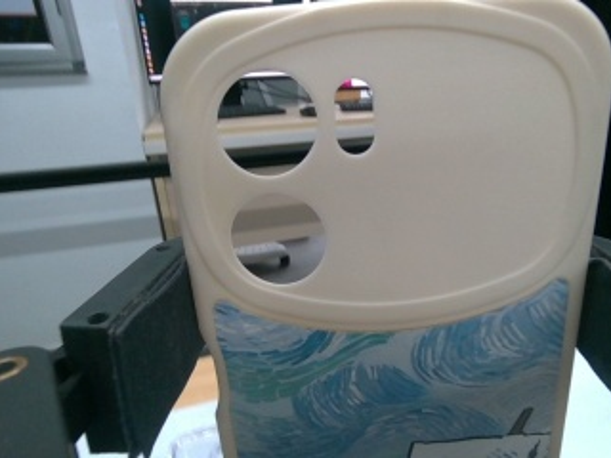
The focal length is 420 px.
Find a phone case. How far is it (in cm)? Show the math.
Position in the image: (386, 239)
Edges: (182, 229), (592, 229)
Apparent span = 592 - 182 = 410 px
True span ~ 7.6 cm
Distance = focal length * true span / apparent span = 420 * 7.6 / 410 = 7.8 cm
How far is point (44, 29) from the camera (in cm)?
104.8
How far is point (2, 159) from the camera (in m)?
1.12
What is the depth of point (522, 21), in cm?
6.6
